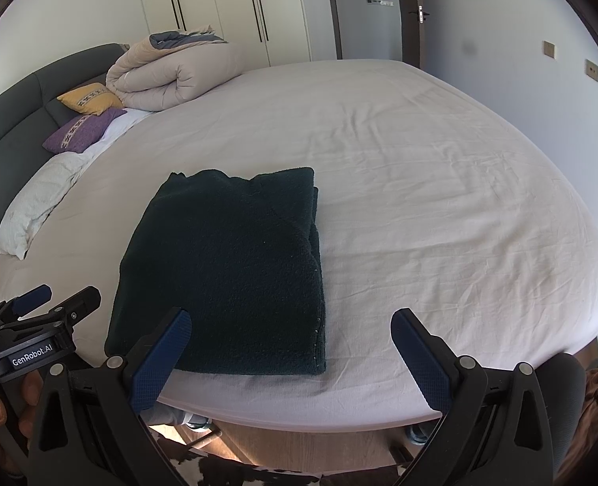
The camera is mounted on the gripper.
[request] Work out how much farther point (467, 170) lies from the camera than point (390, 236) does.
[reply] Roughly 2.3 inches.
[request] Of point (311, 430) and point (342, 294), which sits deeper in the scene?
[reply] It's point (342, 294).
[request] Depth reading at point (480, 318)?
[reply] About 7.4 inches.
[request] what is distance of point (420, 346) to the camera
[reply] Point (420, 346) sits about 3.3 inches away.
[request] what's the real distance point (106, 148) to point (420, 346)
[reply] Roughly 45.8 inches.
